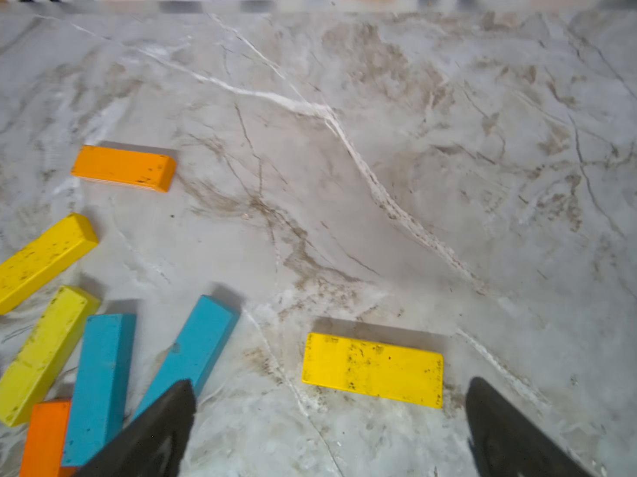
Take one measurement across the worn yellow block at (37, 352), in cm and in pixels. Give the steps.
True size: about 3.2 cm
Endpoints: (24, 344), (61, 368)
Apparent size = sqrt((61 - 24)^2 + (368 - 344)^2) = 44 px
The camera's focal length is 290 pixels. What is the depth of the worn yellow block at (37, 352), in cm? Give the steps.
Depth = focal length * true size / apparent size = 290 * 3.2 / 44 = 21.1 cm
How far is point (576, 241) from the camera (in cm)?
21.3
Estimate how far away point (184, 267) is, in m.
0.24
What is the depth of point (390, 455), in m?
0.19
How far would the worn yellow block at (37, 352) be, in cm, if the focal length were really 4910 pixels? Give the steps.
Depth = focal length * true size / apparent size = 4910 * 3.2 / 44 = 357.1 cm
